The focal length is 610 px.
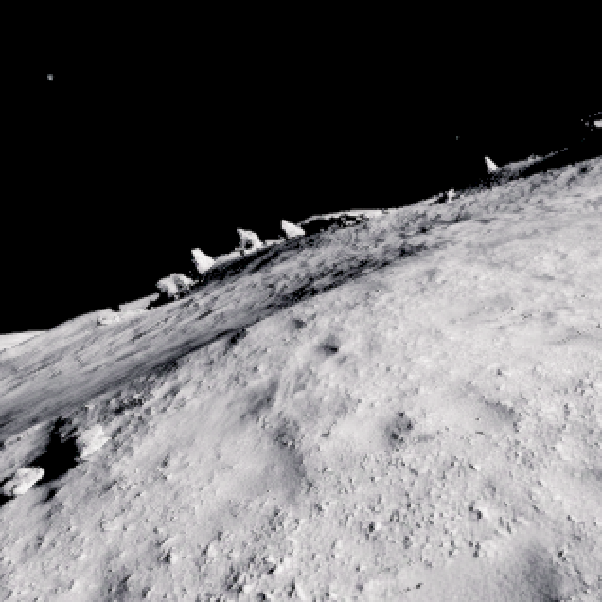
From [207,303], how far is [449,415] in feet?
69.0

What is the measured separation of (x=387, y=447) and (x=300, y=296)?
34.3 ft

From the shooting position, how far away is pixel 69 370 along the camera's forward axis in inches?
844

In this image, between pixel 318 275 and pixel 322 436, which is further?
pixel 318 275

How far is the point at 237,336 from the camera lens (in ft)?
33.1

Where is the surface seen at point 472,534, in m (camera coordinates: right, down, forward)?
(1.32, 1.84, 4.75)

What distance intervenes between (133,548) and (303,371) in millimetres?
3361

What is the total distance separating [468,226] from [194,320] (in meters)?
10.6

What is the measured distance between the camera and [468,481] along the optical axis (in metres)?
5.34

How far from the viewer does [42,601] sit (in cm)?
519

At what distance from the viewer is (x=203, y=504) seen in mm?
5921

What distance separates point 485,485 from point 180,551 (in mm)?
2756

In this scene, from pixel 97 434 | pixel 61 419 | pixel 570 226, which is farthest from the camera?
pixel 570 226

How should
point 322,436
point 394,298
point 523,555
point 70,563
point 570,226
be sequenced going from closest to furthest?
point 523,555
point 70,563
point 322,436
point 394,298
point 570,226

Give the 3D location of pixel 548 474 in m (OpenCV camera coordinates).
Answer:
(2.06, 1.48, 5.20)

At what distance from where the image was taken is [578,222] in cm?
1464

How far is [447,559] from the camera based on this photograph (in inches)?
180

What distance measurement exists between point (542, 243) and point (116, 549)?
33.9 ft

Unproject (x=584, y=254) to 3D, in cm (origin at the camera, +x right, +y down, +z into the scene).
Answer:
(501, -78, 1130)

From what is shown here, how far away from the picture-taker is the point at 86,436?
7.23 metres

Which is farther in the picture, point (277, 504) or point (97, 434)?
point (97, 434)

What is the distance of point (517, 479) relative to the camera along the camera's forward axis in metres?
5.22

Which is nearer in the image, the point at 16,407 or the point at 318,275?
the point at 16,407
